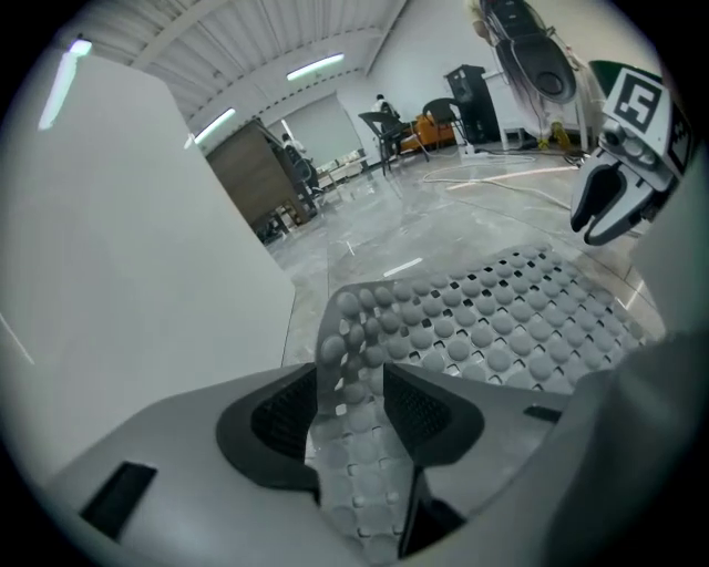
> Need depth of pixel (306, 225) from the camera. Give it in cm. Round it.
101
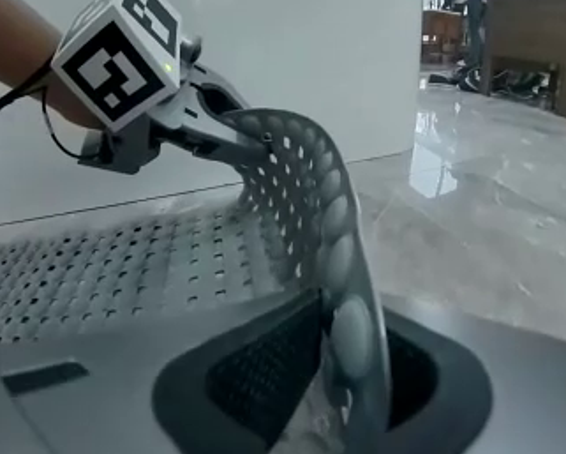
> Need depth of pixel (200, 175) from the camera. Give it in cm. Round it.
44
